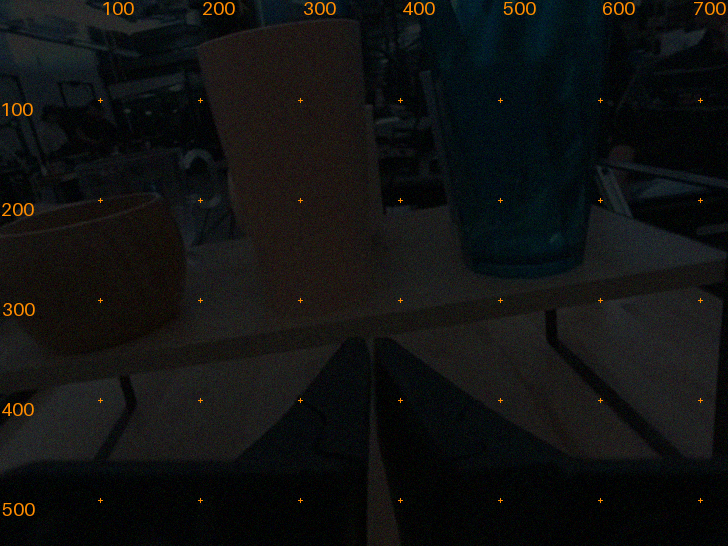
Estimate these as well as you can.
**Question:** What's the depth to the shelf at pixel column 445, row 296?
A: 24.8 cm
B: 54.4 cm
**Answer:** A

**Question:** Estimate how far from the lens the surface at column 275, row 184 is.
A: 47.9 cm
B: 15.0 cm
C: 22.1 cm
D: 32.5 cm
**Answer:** C

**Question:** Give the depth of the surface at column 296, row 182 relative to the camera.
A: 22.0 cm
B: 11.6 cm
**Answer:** A

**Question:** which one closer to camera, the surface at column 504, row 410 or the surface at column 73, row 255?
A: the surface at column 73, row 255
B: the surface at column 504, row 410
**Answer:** A

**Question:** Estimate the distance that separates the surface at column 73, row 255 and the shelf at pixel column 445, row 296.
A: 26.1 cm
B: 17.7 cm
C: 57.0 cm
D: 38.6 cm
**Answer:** B

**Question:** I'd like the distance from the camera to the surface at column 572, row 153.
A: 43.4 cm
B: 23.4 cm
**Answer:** B

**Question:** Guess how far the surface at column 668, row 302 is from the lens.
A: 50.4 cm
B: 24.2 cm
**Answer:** A

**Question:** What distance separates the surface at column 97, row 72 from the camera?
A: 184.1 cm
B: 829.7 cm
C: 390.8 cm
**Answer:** C

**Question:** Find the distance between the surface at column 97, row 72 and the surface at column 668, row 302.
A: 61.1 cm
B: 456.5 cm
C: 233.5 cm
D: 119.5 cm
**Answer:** B

